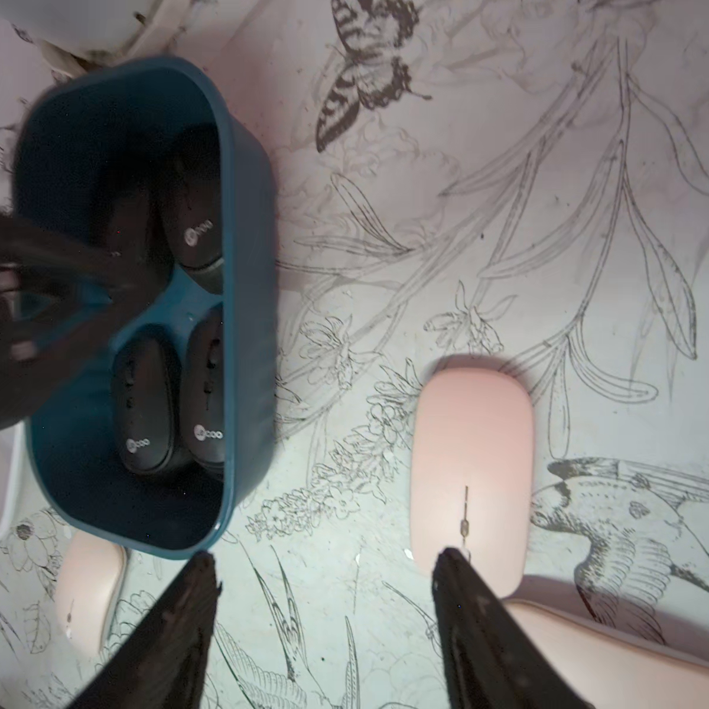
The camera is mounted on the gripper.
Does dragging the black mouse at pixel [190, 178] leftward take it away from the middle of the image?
yes
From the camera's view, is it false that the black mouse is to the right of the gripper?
yes
